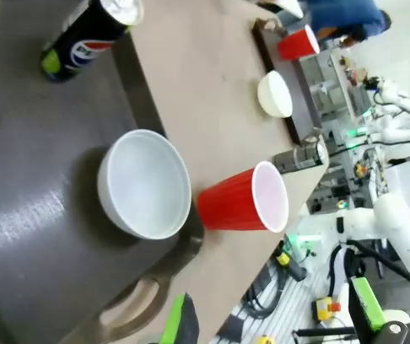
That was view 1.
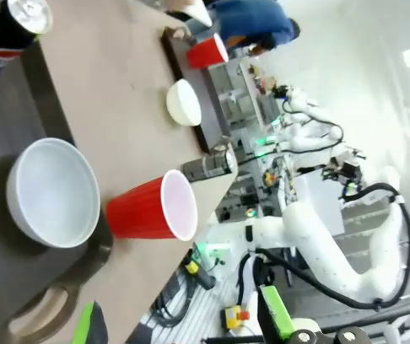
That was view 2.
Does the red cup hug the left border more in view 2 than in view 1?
Yes
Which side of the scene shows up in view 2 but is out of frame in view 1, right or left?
Right
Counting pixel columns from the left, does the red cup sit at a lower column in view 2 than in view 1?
Yes
